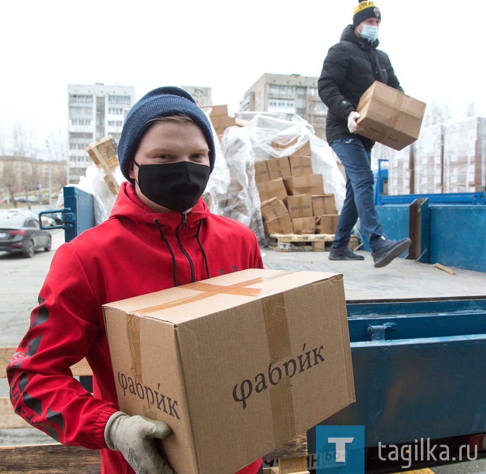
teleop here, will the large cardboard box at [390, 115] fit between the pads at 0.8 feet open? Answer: no
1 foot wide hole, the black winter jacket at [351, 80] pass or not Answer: no
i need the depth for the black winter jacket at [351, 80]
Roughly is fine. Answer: 13 feet
